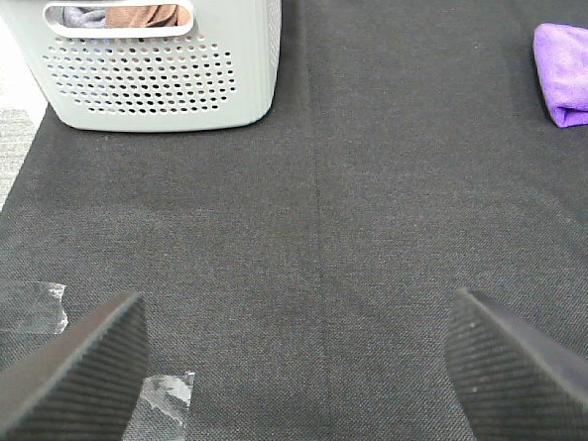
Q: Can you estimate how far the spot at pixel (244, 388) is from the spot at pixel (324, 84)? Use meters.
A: Approx. 0.296 meters.
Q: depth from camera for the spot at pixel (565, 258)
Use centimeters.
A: Approx. 35.0 centimeters.
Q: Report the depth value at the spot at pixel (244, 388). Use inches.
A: Approx. 11.6 inches.
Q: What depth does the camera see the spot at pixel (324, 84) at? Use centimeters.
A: Approx. 47.0 centimeters.
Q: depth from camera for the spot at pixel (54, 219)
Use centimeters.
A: Approx. 37.2 centimeters.
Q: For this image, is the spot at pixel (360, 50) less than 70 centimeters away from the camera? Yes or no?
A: Yes.
